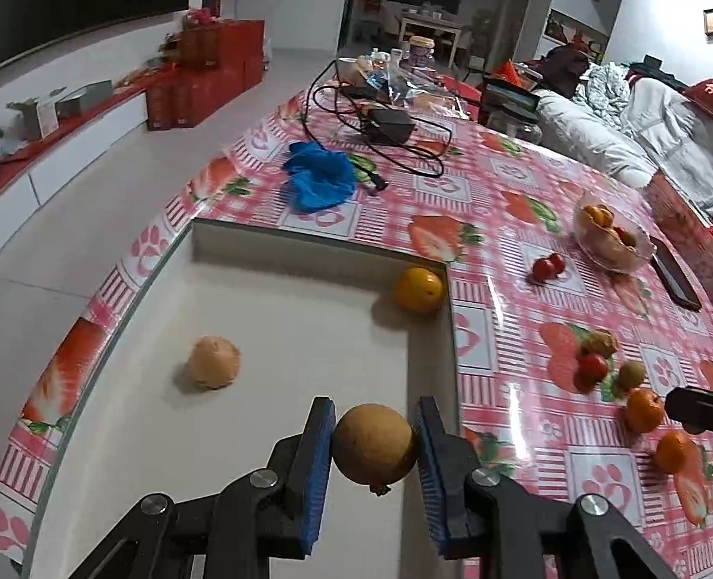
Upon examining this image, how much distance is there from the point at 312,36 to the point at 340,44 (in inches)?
18.57

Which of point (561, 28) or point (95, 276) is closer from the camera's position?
point (95, 276)

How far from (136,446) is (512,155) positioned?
67.2 cm

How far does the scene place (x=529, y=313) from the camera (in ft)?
0.981

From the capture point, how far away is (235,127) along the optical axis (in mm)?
1845

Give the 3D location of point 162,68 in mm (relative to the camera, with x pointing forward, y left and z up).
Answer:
(1843, 1271, 1468)

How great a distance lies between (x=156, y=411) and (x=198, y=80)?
213.4 centimetres

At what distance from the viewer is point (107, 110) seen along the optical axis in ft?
4.495

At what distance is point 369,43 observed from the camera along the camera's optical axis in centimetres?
458.3

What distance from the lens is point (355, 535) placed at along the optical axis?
6.24 inches

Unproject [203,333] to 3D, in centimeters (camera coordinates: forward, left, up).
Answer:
(23.6, 10.6, -2.9)

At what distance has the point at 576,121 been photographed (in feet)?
5.427

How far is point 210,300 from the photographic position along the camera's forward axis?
25.8 cm

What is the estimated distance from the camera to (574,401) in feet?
0.779

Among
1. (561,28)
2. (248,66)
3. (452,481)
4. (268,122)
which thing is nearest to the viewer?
(452,481)

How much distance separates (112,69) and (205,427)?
2406mm

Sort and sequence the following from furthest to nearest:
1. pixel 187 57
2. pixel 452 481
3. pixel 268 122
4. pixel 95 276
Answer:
1. pixel 187 57
2. pixel 95 276
3. pixel 268 122
4. pixel 452 481

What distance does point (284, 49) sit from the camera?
3.771 metres

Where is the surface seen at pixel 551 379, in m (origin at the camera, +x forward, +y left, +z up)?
(0.250, -0.152, -0.068)

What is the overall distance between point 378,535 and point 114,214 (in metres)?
1.460

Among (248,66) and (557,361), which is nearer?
(557,361)

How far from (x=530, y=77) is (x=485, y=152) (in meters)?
2.236

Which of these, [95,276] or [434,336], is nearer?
[434,336]
